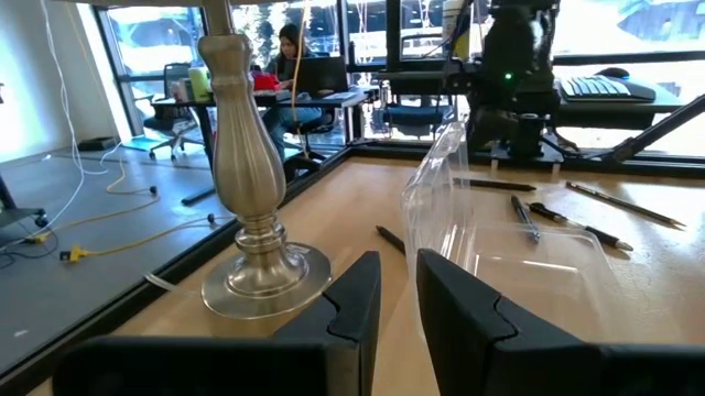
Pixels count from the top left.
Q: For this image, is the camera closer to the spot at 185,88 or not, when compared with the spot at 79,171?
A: Yes
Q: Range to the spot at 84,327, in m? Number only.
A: 0.32
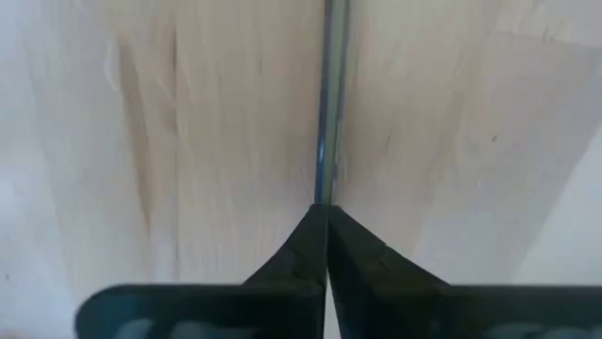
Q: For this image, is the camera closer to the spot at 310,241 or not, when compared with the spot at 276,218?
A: Yes
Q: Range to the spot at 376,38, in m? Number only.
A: 0.09
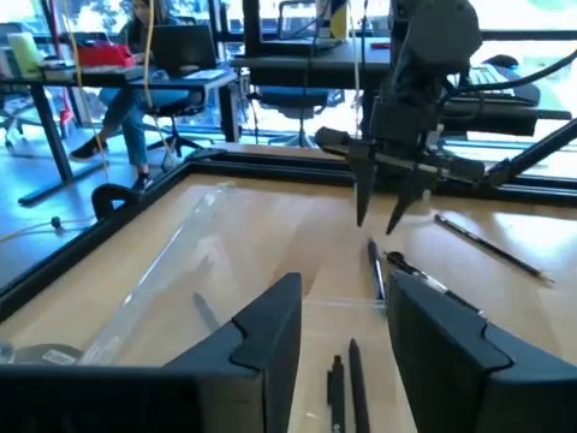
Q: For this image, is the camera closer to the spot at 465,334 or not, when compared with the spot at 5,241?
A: Yes
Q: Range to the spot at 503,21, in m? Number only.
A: 3.36
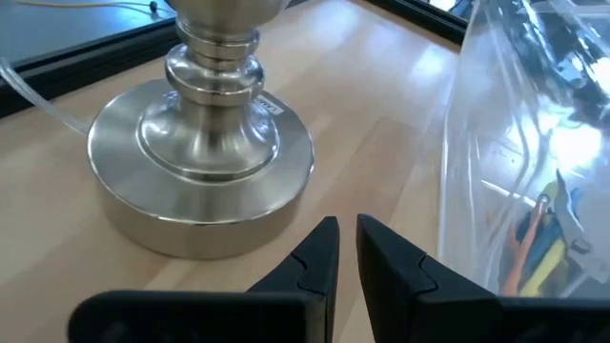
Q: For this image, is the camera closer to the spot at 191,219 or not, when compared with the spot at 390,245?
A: No
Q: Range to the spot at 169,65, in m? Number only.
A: 0.14
